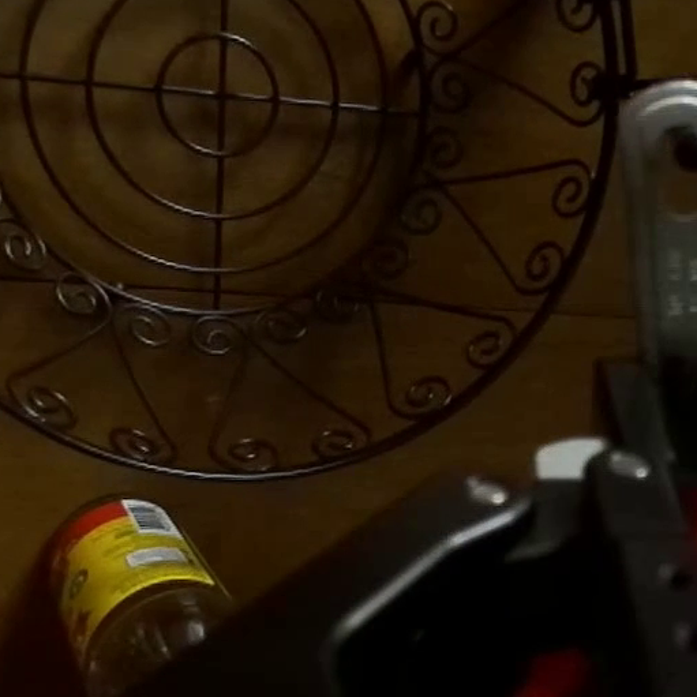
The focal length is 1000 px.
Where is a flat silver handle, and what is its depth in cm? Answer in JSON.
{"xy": [681, 229], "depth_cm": 15.4}
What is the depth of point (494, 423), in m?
0.597
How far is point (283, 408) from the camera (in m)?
0.504
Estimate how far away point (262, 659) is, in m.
0.092
